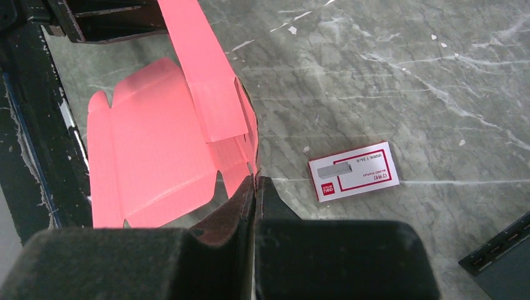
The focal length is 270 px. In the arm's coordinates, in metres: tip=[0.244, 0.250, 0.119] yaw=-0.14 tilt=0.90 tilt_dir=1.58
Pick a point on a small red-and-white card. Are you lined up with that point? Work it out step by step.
Small red-and-white card: at (354, 172)
Spot straight below the gripper: (286, 170)
Gap right in the image: about 0.060 m
Gap up in the image: about 0.000 m
Image right, in the arm's axes = (cos(yaw), sin(yaw)) = (cos(-0.14), sin(-0.14)) = (0.990, -0.140)
Image up, in the arm's axes = (-sin(yaw), cos(yaw)) = (0.140, 0.990)
Move = gap right * image right + gap up * image up = 0.060 * (0.990, -0.140) + 0.000 * (0.140, 0.990) = (0.059, -0.008) m
New position = tip + move = (0.244, 0.250) + (0.059, -0.008) = (0.303, 0.242) m
Distance to move = sqrt(0.059^2 + (-0.008)^2) = 0.060 m
Lined up (within 0.02 m)? 0.060 >= 0.02, so no
